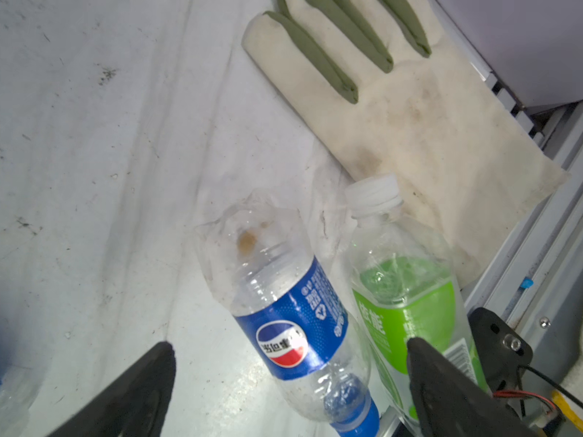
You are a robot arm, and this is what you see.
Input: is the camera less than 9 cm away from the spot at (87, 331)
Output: Nope.
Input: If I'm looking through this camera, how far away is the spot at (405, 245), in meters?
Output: Approximately 0.146 m.
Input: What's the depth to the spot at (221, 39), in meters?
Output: The camera is 0.163 m from the spot at (221, 39).
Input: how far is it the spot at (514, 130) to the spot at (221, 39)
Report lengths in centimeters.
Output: I get 24.0 cm.
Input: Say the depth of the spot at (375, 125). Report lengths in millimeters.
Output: That's 180 mm.
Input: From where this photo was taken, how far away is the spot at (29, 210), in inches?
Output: Depth: 5.8 in.
